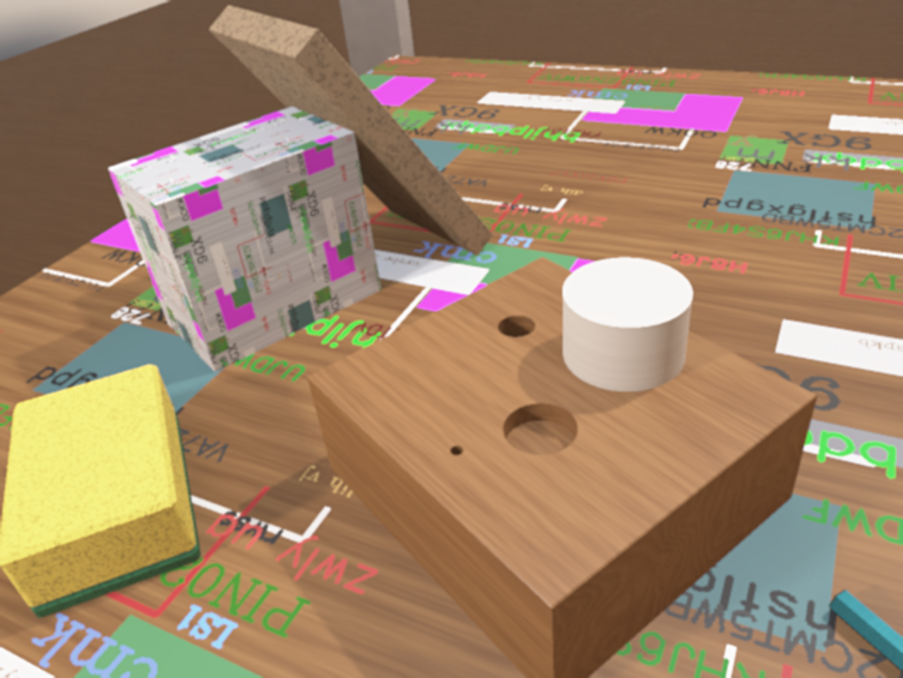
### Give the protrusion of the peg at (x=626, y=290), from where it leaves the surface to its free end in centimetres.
2.9

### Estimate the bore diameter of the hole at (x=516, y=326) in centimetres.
1.6

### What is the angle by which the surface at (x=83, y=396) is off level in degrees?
0

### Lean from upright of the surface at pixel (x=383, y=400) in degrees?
90

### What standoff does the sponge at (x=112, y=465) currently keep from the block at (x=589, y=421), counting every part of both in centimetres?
5.9

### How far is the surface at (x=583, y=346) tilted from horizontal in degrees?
90

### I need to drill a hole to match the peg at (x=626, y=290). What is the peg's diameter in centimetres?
4.6

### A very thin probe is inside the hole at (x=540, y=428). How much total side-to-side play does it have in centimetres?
2.6

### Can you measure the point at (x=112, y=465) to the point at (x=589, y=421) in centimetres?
18.3

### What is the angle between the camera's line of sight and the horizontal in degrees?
36

